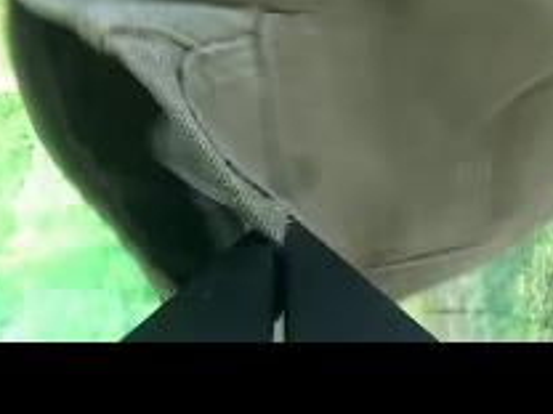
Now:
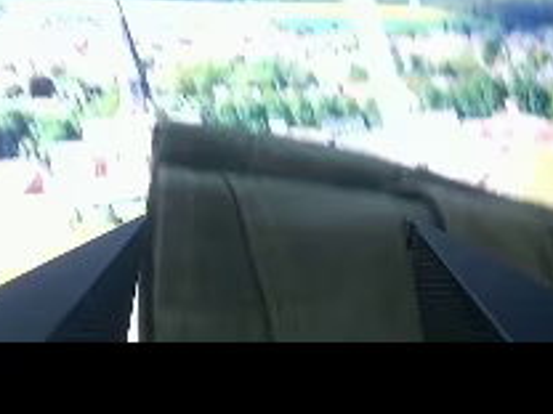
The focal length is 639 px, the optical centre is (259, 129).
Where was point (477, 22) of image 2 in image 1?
out of view
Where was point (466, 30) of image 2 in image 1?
out of view
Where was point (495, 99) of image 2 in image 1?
out of view
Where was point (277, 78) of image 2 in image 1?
out of view
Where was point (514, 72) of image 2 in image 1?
out of view
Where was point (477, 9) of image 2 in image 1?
out of view
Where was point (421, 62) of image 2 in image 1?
out of view
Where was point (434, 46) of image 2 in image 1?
out of view
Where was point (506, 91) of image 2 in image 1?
out of view
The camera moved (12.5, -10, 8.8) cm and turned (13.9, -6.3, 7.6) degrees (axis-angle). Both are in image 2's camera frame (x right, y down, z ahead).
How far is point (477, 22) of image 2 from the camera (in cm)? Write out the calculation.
Match in image 1: out of view, so can't triangulate
Depth ≈ 49.9 cm
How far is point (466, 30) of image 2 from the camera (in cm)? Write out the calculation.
Match in image 1: out of view, so can't triangulate
Depth ≈ 49.0 cm
